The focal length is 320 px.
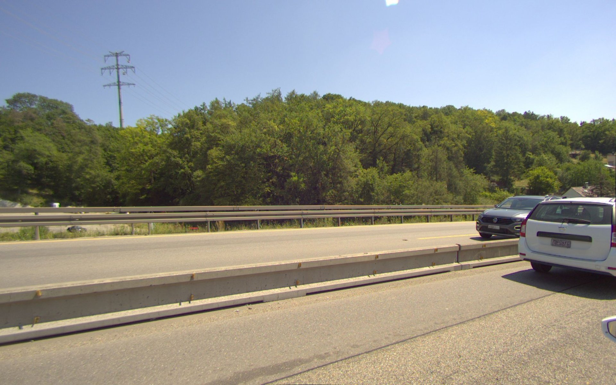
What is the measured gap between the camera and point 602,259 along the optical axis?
4651 millimetres

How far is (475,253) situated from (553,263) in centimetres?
194

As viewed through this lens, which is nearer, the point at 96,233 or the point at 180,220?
the point at 96,233

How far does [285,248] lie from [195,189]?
61156mm

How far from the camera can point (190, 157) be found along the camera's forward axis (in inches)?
2967

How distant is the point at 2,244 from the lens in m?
7.89

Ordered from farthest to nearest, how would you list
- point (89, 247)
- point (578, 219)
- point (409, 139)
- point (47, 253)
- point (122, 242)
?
1. point (409, 139)
2. point (122, 242)
3. point (89, 247)
4. point (47, 253)
5. point (578, 219)

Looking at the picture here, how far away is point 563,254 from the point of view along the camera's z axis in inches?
197

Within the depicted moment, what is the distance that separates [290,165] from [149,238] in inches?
2157

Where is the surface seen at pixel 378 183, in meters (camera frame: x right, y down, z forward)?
(13.70, -2.16, 63.26)

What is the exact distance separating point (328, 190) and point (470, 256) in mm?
56346

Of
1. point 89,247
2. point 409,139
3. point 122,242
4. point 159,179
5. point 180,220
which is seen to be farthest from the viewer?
point 159,179

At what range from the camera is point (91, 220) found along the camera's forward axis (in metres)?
9.86

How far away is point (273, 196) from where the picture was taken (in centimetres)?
6662

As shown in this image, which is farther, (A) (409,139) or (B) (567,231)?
(A) (409,139)

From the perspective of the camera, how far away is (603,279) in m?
5.77

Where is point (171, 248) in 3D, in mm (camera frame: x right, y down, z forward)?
(-3455, 1287, 7837)

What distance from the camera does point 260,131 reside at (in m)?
60.8

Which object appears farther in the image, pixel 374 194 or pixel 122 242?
pixel 374 194

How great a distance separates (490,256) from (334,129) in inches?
2236

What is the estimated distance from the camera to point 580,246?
15.1 feet

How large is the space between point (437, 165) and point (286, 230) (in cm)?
7166

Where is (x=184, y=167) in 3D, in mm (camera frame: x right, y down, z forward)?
(-28739, -6023, 72408)
